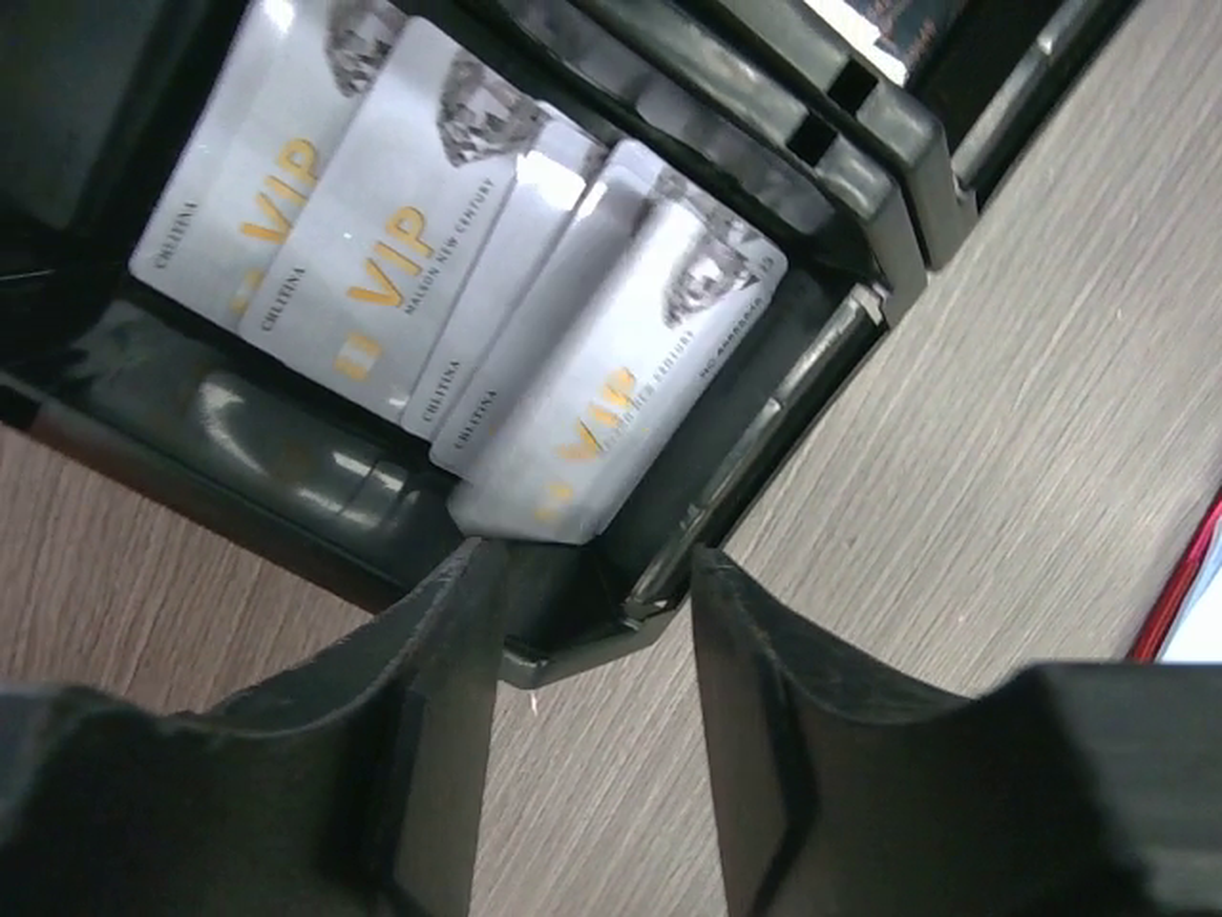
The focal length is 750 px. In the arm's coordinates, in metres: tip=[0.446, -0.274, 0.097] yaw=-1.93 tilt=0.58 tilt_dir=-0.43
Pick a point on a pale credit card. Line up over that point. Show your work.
Pale credit card: at (697, 277)
Going straight down, the gripper lands at: (588, 472)
Error right in the image: about 0.027 m
Error up in the image: about 0.052 m
Image right, in the arm's axes = (cos(yaw), sin(yaw)) = (cos(-1.93), sin(-1.93)) = (-0.352, -0.936)
Image up, in the arm's axes = (-sin(yaw), cos(yaw)) = (0.936, -0.352)
Move = error right * image right + error up * image up = 0.027 * (-0.352, -0.936) + 0.052 * (0.936, -0.352) = (0.039, -0.044) m
Goal = tip + move = (0.446, -0.274) + (0.039, -0.044) = (0.485, -0.318) m
Length of the move = sqrt(0.039^2 + (-0.044)^2) = 0.059 m
Lined up before moving (within 0.02 m)? 0.059 >= 0.02, so no
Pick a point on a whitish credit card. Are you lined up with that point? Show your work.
Whitish credit card: at (302, 62)
Going straight down, the gripper lands at: (588, 472)
Error right in the image: about -0.063 m
Error up in the image: about 0.098 m
Image right, in the arm's axes = (cos(yaw), sin(yaw)) = (cos(-1.93), sin(-1.93)) = (-0.352, -0.936)
Image up, in the arm's axes = (-sin(yaw), cos(yaw)) = (0.936, -0.352)
Move = error right * image right + error up * image up = -0.063 * (-0.352, -0.936) + 0.098 * (0.936, -0.352) = (0.114, 0.024) m
Goal = tip + move = (0.446, -0.274) + (0.114, 0.024) = (0.560, -0.250) m
Length of the move = sqrt(0.114^2 + 0.024^2) = 0.116 m
Lined up (within 0.02 m)? 0.116 >= 0.02, so no
